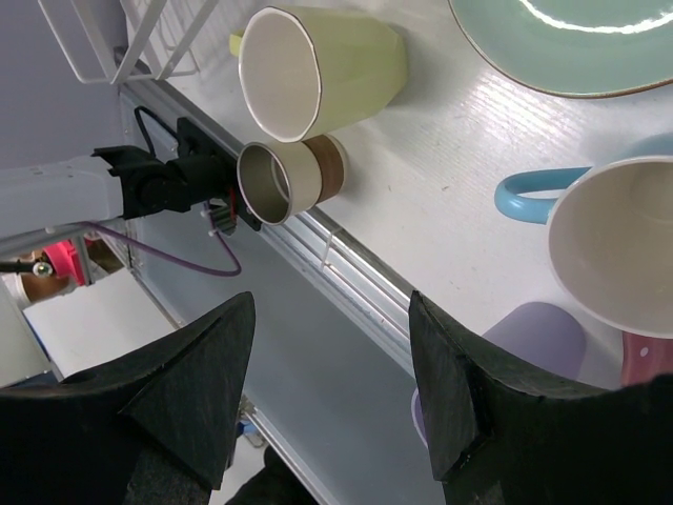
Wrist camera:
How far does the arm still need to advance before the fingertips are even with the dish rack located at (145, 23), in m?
0.308 meters.
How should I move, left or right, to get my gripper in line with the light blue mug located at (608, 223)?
Right.
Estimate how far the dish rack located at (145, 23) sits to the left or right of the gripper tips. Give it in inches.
6.9 inches left.
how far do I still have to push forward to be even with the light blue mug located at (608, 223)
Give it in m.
0.076 meters.
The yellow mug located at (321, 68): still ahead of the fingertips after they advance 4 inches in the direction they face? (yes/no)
Yes.
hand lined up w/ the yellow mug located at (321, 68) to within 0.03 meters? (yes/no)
Yes.
